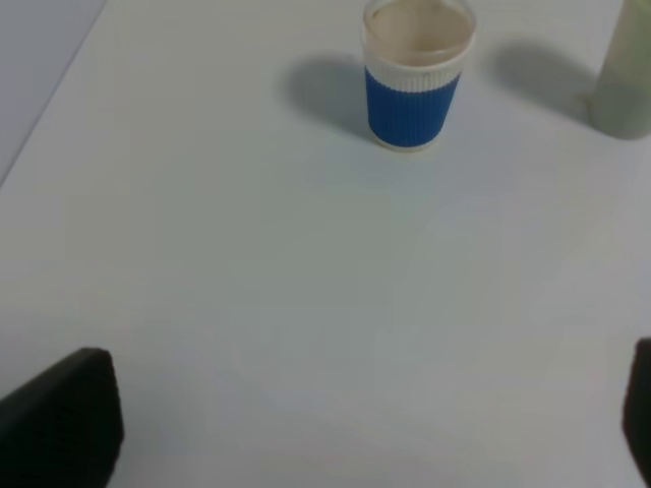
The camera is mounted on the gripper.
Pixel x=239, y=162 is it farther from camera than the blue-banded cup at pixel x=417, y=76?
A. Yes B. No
A. Yes
